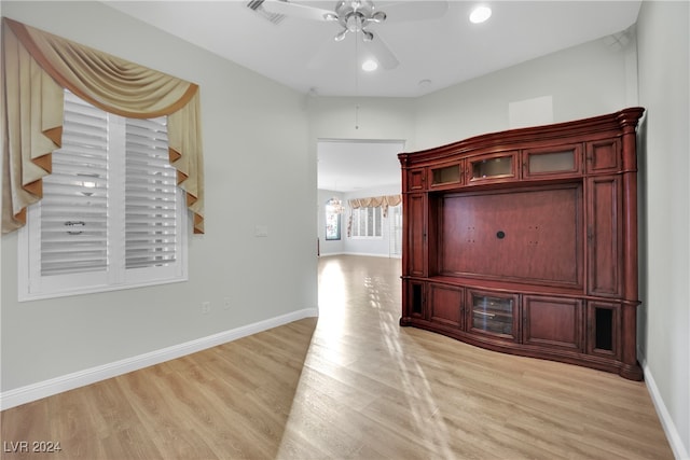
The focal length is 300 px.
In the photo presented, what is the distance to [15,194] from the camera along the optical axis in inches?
79.7

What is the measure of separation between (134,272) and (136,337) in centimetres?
57

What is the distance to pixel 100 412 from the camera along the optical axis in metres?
2.02

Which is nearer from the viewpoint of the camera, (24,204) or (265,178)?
(24,204)

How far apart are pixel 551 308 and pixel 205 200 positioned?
3.49 meters

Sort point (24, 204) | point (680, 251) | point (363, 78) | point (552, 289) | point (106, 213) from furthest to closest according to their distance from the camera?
point (363, 78) → point (552, 289) → point (106, 213) → point (24, 204) → point (680, 251)

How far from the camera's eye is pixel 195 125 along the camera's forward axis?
297cm

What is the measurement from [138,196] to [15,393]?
1.60 meters

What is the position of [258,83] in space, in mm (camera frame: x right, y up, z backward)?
(-1027, 1735, -3564)

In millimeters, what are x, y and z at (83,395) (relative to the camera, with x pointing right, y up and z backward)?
(-1915, -1216, -2207)

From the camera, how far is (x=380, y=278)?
7090mm

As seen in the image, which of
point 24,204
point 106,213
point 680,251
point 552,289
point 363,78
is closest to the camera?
point 680,251

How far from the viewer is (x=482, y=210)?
3453 millimetres

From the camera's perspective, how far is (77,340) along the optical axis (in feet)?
7.61

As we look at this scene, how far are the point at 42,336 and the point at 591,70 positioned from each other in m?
5.19

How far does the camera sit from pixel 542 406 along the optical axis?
2.04 m

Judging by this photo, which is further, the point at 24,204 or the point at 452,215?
the point at 452,215

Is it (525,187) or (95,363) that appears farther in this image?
(525,187)

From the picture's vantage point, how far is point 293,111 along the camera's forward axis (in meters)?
3.96

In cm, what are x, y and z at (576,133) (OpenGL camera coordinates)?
(206, 86, -268)

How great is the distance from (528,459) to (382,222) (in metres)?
10.7

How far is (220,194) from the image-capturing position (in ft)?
10.6

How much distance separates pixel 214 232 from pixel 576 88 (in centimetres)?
396
